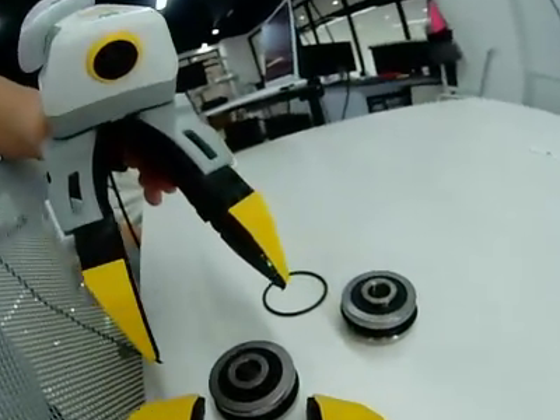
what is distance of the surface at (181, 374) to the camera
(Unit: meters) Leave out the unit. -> 0.143
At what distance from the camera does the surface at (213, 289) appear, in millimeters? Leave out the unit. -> 210
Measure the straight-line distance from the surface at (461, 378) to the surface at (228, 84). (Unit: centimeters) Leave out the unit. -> 392.4
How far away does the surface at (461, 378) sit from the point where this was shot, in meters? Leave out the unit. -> 0.105
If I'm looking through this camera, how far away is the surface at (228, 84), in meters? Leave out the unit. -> 3.559
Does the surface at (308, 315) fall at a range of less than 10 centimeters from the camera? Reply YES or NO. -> NO
